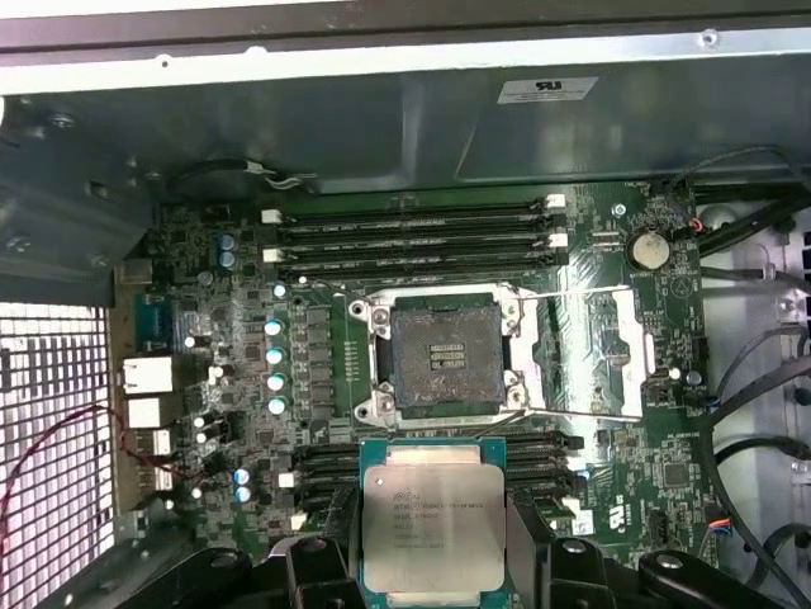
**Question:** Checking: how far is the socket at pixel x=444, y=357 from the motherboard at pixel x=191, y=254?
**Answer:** 14.8 cm.

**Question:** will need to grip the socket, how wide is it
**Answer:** 5.8 cm.

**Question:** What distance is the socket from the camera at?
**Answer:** 27.0 cm.

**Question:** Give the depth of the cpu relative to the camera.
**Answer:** 15.1 cm.

